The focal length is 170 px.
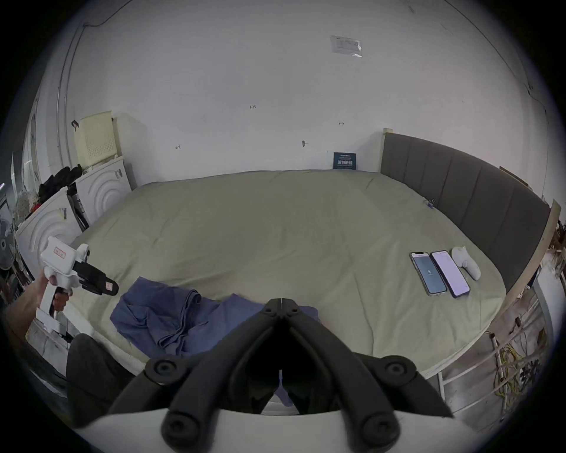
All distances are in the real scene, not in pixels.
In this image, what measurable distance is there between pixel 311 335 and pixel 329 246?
388 millimetres

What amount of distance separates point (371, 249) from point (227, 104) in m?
1.22

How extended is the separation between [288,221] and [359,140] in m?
0.97

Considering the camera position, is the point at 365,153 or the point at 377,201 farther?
the point at 365,153

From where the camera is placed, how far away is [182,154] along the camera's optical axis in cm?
110.9

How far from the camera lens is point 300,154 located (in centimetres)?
113.6

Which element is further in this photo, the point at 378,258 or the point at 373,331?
the point at 378,258

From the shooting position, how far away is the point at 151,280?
33.7 cm

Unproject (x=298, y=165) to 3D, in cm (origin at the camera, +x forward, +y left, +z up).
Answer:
(118.1, -11.1, 45.5)

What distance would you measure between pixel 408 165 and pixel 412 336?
0.89 meters

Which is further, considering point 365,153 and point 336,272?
point 365,153

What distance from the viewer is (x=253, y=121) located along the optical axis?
1.00 m

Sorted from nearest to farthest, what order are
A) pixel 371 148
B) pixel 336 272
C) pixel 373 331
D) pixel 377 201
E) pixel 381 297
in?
pixel 373 331, pixel 381 297, pixel 336 272, pixel 377 201, pixel 371 148

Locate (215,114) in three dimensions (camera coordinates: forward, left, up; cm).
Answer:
(95.9, 48.5, 80.1)

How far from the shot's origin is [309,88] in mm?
870

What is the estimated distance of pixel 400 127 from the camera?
95.7cm

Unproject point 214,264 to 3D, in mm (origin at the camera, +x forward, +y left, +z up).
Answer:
(395, 174, -95)

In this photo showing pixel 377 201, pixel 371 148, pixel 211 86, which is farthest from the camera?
pixel 371 148

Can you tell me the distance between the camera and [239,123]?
1.01 metres

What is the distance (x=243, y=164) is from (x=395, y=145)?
3.510 ft

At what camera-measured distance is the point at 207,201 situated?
2.356 ft

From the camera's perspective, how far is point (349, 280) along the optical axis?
345 mm

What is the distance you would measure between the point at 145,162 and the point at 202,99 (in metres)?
0.78
